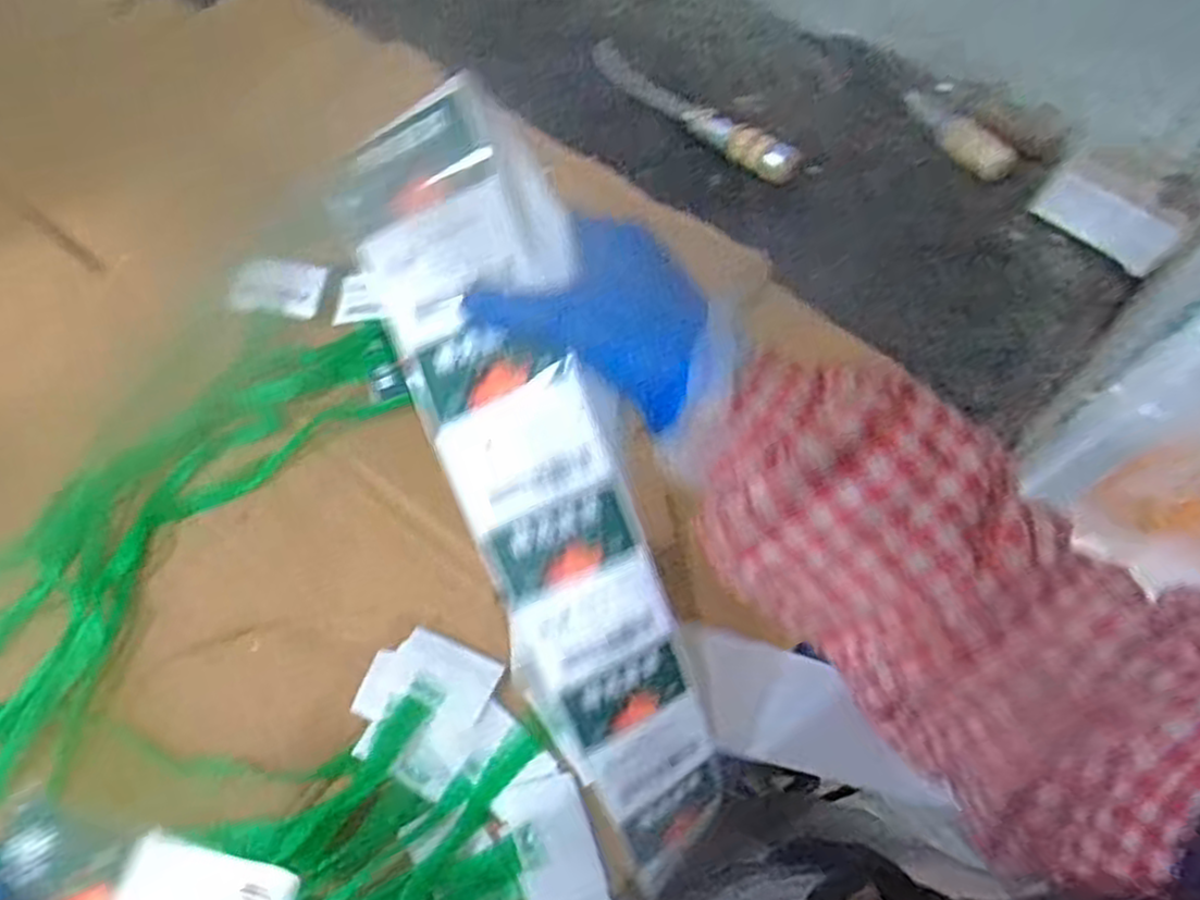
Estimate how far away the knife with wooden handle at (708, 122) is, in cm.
65.3
